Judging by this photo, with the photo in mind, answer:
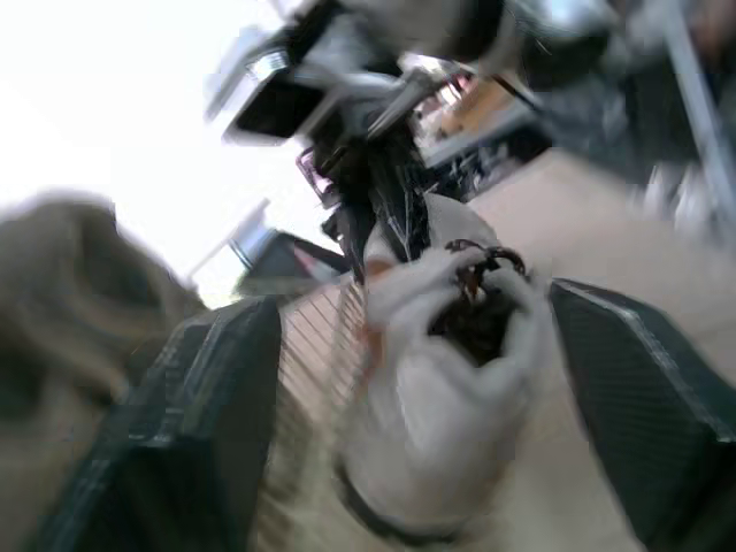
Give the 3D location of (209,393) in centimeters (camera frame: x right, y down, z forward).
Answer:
(-2.2, 1.6, 6.3)

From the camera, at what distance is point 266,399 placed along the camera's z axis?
8.3 cm

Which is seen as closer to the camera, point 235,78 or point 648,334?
point 648,334

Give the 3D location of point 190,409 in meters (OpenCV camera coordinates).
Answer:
(-0.024, 0.018, 0.061)

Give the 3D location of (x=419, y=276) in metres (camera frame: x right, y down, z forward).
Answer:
(0.013, 0.000, 0.127)

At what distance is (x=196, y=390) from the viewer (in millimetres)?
63

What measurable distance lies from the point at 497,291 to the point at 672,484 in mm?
69

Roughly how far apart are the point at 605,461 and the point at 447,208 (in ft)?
0.46

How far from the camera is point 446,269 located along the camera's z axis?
12.6 cm

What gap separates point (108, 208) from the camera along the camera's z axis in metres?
0.23

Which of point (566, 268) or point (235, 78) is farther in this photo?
point (566, 268)

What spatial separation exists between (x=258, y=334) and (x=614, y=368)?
0.06 metres

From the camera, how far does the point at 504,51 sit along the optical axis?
0.876 ft

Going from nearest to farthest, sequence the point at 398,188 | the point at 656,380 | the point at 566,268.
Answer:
the point at 656,380 < the point at 398,188 < the point at 566,268

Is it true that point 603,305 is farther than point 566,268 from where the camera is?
No

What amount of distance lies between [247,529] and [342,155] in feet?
0.54

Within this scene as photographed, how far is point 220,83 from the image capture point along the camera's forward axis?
0.667 ft

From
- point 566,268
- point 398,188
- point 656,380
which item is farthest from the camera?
point 566,268

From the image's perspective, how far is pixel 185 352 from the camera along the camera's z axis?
0.07m

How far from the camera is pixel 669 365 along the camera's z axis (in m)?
0.07

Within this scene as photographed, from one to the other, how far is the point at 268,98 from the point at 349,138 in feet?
0.13

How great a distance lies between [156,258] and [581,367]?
224 millimetres

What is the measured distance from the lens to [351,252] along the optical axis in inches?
8.43
